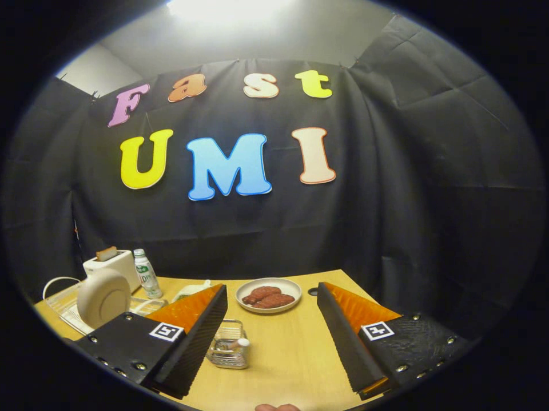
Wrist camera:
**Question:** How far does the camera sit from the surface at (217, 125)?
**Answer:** About 737 millimeters

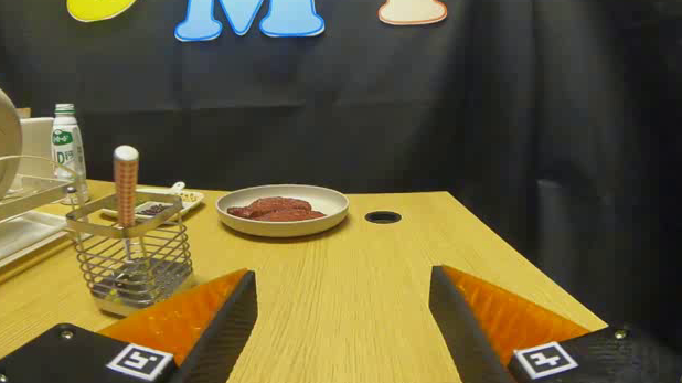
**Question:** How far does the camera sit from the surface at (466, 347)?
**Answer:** About 103 millimeters

